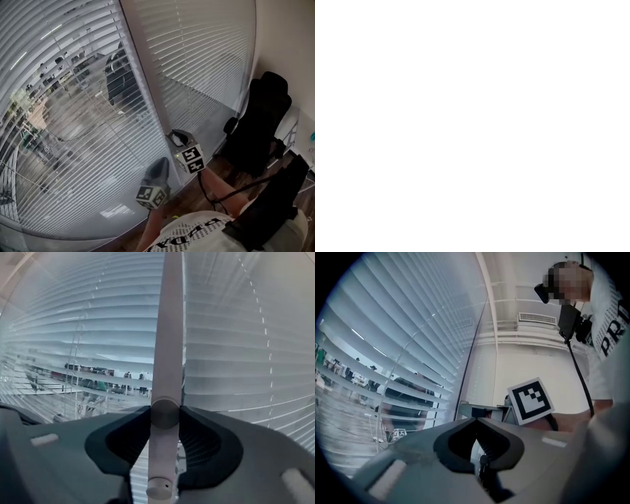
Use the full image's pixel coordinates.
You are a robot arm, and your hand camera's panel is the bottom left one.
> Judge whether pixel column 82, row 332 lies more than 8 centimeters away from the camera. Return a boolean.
True
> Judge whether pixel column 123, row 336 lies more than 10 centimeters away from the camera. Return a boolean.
True
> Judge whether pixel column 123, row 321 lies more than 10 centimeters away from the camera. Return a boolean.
True
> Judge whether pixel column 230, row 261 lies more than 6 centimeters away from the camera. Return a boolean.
True
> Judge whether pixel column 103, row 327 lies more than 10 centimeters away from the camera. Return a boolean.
True
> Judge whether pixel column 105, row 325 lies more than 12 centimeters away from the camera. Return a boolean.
True
